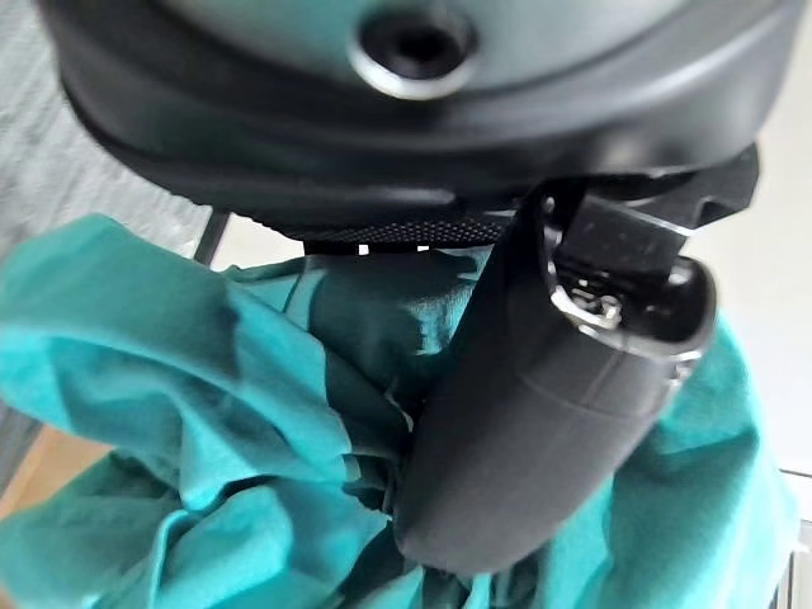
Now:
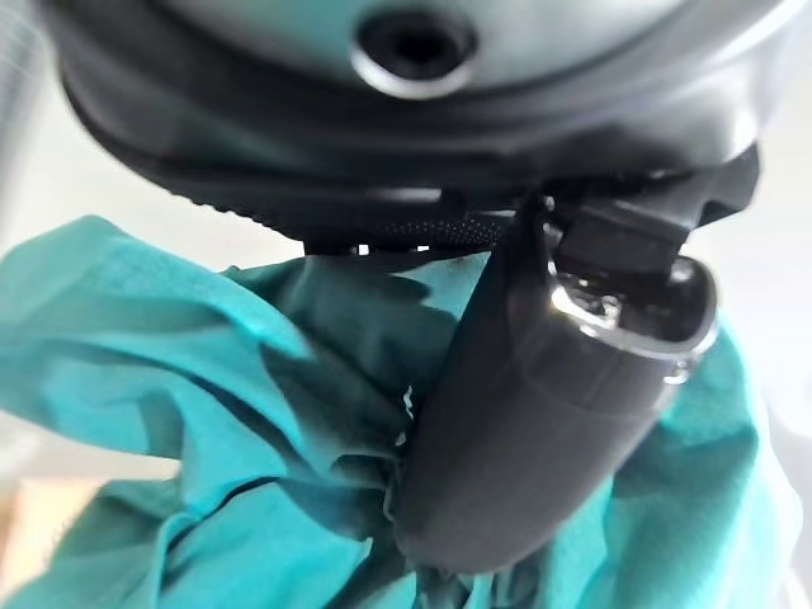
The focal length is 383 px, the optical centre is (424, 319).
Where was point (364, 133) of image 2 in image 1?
on the gripper
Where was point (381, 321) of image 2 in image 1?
moved
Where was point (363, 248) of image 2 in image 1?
moved
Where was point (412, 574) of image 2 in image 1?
moved
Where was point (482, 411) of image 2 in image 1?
on the gripper
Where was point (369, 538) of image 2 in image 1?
moved
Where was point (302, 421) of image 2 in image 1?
moved
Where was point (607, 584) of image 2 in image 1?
moved
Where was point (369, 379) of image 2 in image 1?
moved
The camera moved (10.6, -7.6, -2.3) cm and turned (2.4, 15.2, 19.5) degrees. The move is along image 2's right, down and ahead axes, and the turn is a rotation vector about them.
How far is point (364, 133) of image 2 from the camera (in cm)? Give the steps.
Match in image 1: it moves with the camera, so can't triangulate
Depth by eye ≈ 4.8 cm
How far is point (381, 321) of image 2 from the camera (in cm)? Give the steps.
Match in image 1: it moved, so can't triangulate
Depth by eye ≈ 8.8 cm
